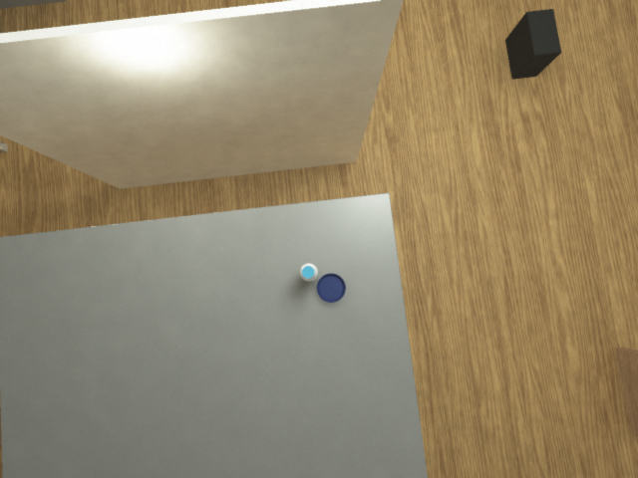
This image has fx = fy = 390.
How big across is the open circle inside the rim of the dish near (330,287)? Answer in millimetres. 76 millimetres
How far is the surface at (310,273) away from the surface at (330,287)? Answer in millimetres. 146 millimetres
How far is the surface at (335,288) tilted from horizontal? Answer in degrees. 0°
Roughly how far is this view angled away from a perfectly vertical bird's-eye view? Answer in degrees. 6°
